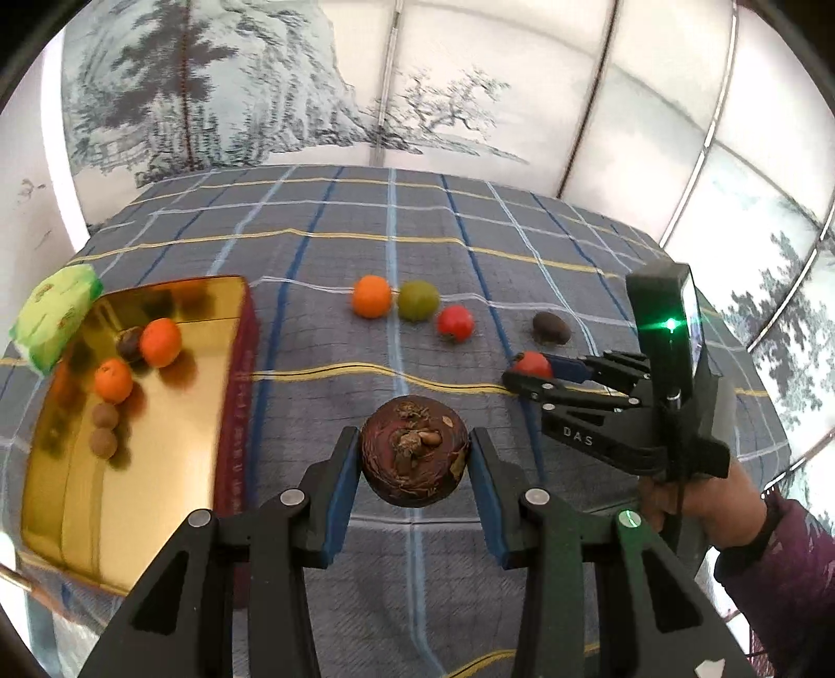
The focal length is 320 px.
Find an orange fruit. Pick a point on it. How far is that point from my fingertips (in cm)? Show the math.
Where the fingertips would meet: at (415, 437), depth: about 13.1 cm
Orange fruit: at (372, 292), depth: about 26.6 cm
Forward = object depth - fingertip depth = 26.6 - 13.1 = 13.5 cm
Right of the fingertips: about -3.6 cm
Down from the fingertips: about -8.6 cm
Distance = sqrt(forward^2 + right^2 + down^2) = sqrt(13.5^2 + (-3.6)^2 + (-8.6)^2) = 16.4 cm
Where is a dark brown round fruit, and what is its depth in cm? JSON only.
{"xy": [549, 328], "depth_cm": 28.0}
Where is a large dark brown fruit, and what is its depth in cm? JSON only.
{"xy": [416, 443], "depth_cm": 9.8}
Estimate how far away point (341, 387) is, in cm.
22.4
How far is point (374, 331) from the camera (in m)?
0.27
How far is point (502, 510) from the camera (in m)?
0.07
